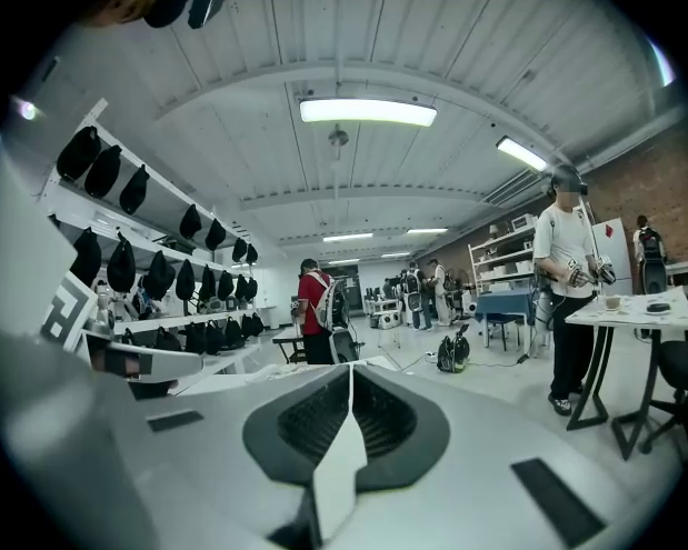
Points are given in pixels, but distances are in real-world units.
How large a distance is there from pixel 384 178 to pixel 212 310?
305.4 cm

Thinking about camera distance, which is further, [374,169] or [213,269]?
[374,169]

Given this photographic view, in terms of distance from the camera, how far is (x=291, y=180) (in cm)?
239.5

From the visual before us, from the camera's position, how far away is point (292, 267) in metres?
4.732

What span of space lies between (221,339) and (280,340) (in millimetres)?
892

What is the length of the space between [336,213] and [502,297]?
10.718ft

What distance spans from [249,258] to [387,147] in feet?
7.415

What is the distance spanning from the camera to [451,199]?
2848mm

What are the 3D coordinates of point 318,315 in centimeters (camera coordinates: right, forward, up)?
(-22.7, 144.6, -35.3)

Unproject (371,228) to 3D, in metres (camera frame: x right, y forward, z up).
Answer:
(0.783, 4.630, 1.333)

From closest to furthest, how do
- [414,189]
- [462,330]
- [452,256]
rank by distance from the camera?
1. [462,330]
2. [414,189]
3. [452,256]

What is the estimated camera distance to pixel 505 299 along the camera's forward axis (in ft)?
5.228

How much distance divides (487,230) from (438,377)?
408.2cm

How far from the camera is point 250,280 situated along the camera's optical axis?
181.4 centimetres

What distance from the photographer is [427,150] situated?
6.273ft

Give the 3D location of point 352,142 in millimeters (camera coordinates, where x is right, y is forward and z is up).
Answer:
(94, 1801, 1667)

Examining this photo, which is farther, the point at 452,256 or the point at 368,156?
the point at 452,256

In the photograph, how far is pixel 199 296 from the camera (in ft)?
3.398

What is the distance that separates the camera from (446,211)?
12.438 feet

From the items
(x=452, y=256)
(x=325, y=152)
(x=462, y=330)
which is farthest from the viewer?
(x=452, y=256)

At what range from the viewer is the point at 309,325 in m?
1.478

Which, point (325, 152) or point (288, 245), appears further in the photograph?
point (288, 245)

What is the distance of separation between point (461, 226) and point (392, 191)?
2814mm
